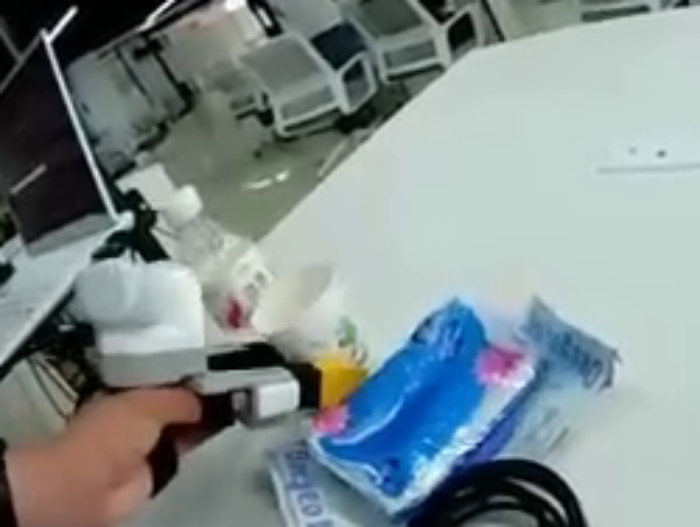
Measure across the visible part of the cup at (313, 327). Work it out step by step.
True size ≈ 5.6 cm
Edge pixels: (275, 345), (349, 312)
Size in the image = sqrt((349 - 275)^2 + (345 - 312)^2) = 81 px
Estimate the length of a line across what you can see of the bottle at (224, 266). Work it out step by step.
True size ≈ 10.9 cm
Edge pixels: (176, 191), (254, 314)
Size in the image = sqrt((254 - 176)^2 + (314 - 191)^2) = 146 px
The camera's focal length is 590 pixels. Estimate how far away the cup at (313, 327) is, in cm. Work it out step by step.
Distance = focal length * true size / size in the image = 590 * 5.6 / 81 = 40.8 cm
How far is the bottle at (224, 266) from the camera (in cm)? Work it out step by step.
Distance = focal length * true size / size in the image = 590 * 10.9 / 146 = 44.0 cm
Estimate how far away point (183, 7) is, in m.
5.036
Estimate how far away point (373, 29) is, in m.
2.757
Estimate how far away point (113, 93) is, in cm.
520.6
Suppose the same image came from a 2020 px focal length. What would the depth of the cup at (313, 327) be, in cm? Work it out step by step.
Distance = focal length * true size / size in the image = 2020 * 5.6 / 81 = 139.7 cm
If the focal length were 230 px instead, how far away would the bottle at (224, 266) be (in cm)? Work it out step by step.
Distance = focal length * true size / size in the image = 230 * 10.9 / 146 = 17.2 cm
